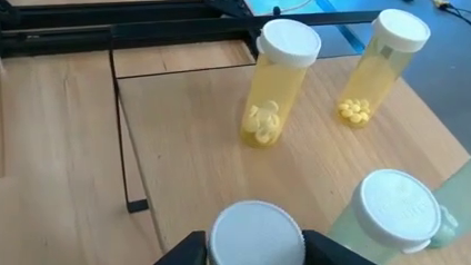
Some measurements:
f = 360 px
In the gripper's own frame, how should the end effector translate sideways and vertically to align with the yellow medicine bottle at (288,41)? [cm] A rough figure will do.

Right by 2 centimeters; up by 6 centimeters

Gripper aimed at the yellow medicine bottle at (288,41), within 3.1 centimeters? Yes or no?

No

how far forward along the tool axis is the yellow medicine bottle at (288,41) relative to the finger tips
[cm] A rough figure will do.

Approx. 7 centimeters

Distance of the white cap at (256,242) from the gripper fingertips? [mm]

Approx. 12 millimeters

